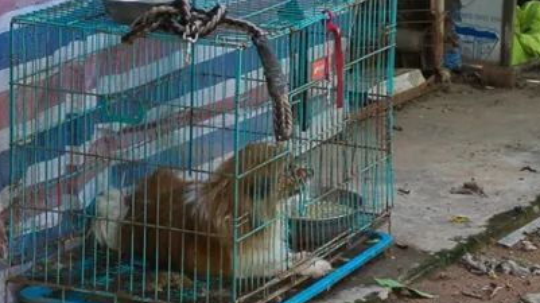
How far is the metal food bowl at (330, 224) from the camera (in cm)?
584.8
